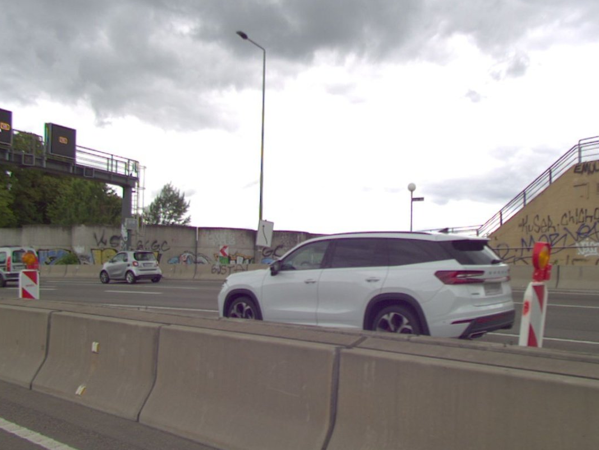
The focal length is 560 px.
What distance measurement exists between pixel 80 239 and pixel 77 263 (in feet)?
5.57

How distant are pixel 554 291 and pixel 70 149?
27648 millimetres

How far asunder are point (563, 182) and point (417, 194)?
943 centimetres

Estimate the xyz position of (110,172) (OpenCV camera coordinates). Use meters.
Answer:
(-10.86, -2.89, 32.84)

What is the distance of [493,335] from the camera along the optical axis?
6.16 meters

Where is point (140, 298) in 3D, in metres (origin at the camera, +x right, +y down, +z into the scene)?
(-5.25, 2.38, 18.65)

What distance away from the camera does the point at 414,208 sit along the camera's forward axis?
98.3ft

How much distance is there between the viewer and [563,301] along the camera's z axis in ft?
18.6

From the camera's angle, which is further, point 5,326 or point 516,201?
point 516,201

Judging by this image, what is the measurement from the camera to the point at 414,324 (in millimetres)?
6613

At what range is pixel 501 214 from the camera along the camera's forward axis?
79.4 feet

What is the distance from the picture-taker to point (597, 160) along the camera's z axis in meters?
20.3

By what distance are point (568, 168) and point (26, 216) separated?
55.9 metres

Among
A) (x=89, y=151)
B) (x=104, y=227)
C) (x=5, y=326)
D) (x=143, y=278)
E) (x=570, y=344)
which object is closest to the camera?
(x=570, y=344)

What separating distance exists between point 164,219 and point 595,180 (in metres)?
66.8

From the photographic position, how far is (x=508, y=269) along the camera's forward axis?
6.02 metres

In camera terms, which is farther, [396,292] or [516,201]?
[516,201]

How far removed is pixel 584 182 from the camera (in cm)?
2045

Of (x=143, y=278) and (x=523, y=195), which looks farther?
(x=143, y=278)

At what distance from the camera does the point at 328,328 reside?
7.49 metres

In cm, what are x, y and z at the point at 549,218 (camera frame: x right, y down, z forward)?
(988, -23, 2178)

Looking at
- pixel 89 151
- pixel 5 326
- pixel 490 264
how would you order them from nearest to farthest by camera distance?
pixel 490 264 → pixel 5 326 → pixel 89 151

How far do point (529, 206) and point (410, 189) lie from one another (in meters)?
8.18
